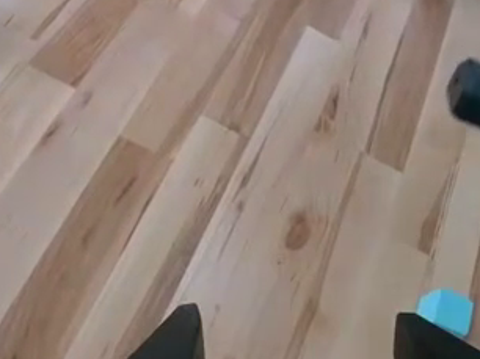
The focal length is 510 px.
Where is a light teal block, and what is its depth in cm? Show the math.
Pixel: (444, 309)
Opposite edges: (423, 296), (471, 321)
Size in the image = √((471 - 423)² + (321 - 296)²) = 54 px
Actual size ≈ 4.1 cm
Distance from the camera = focal length × actual size / size in the image = 510 × 4.1 / 54 = 38.7 cm
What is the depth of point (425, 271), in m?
0.428
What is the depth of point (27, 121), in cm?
35.9
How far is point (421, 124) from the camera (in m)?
0.483
